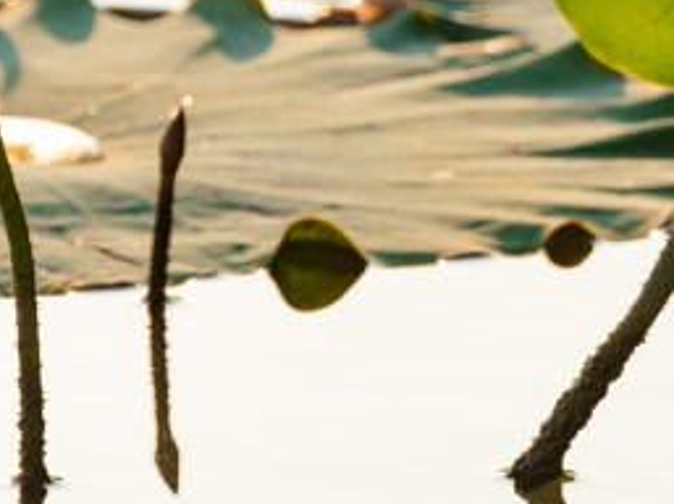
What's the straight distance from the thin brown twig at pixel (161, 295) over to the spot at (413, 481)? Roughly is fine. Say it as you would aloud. sixteen centimetres
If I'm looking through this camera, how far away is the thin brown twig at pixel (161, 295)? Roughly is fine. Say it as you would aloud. one hundred sixty-nine centimetres
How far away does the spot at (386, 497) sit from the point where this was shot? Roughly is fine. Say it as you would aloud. one hundred fifty-five centimetres
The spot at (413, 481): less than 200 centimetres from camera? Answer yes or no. yes
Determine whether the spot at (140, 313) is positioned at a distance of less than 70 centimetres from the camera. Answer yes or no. no
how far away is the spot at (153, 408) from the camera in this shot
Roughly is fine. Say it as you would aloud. one hundred sixty-two centimetres
